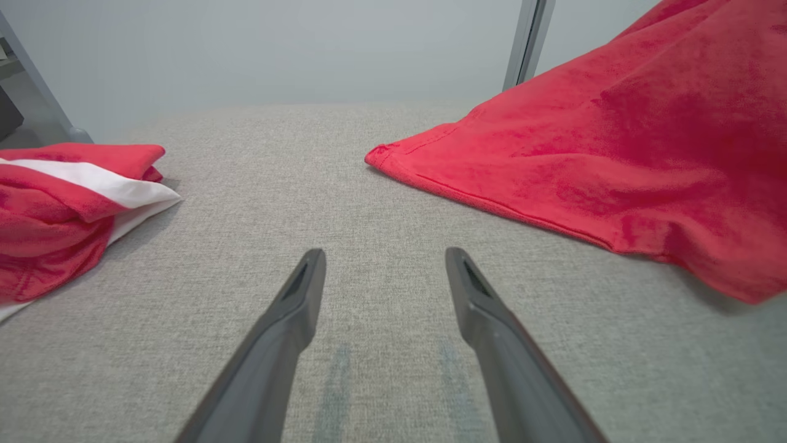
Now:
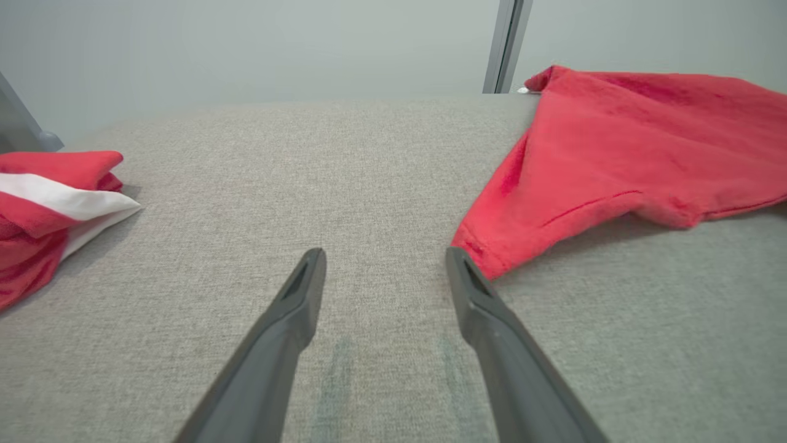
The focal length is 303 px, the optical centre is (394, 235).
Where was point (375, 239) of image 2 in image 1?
[404, 234]
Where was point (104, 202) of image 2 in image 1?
[151, 191]
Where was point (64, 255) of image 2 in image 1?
[110, 240]
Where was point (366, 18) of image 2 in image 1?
[388, 24]
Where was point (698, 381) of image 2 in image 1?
[718, 377]
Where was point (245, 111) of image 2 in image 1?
[273, 112]
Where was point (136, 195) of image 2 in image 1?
[176, 188]
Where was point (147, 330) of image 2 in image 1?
[192, 312]
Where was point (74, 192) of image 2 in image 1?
[124, 181]
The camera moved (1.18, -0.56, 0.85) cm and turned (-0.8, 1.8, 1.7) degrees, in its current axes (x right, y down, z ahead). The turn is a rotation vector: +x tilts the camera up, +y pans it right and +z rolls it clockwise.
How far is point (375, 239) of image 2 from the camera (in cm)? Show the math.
Match in image 1: (404, 234)
Lens distortion: small
Corrected for the turn = (404, 234) rotated by (0.8, -1.8, -1.7) degrees = (394, 230)
Disparity in x = 394 - 375 = 19 px
Pixels from centre = 394 - 394 = 0 px
Depth = (focal length * move right - pixels from centre * move ahead) / disparity = (303 * 1.18 - 0 * 0.85) / 19 = (357.54 - 0) / 19 = 357.54 / 19 = 18.8 cm
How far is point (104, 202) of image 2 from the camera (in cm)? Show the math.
Match in image 1: (151, 191)
Lens distortion: too large to triangulate
Depth by eye: about 17.0 cm
